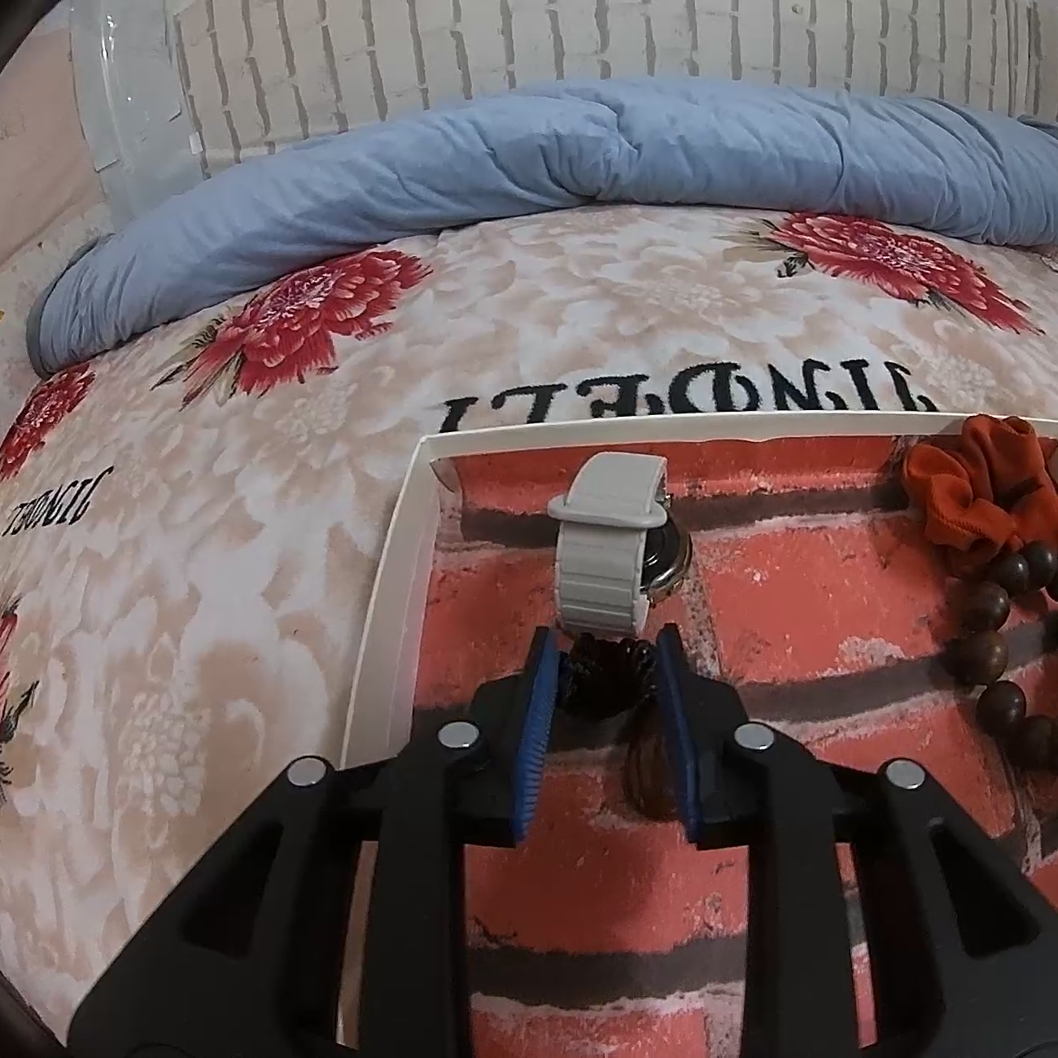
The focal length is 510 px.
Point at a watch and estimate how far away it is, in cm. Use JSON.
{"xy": [620, 548], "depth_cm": 11.7}
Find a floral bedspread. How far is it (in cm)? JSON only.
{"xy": [236, 526], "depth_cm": 20.4}
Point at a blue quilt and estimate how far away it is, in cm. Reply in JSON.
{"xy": [923, 163], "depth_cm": 40.8}
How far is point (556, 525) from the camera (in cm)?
19.4
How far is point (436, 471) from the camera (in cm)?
19.3
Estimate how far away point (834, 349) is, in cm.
27.0
